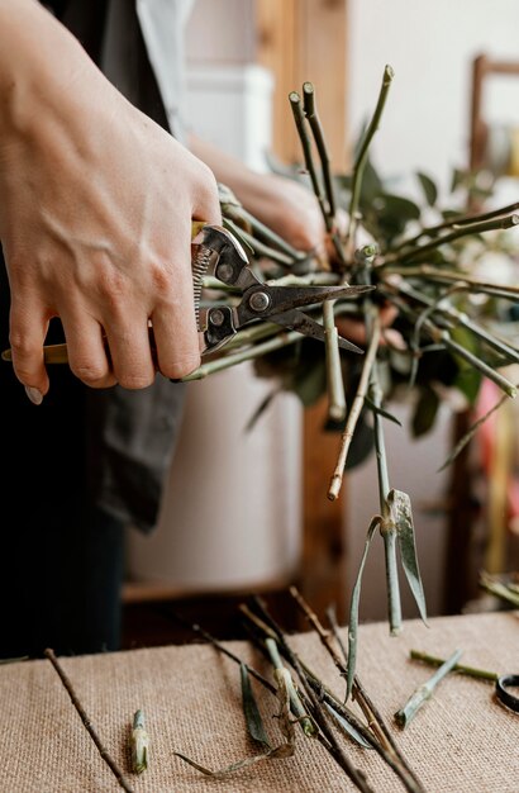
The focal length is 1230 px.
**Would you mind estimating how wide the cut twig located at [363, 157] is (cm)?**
approx. 0.5 centimeters

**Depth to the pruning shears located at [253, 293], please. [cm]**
approx. 50.1 centimeters

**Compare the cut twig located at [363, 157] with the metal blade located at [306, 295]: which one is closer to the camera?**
the metal blade

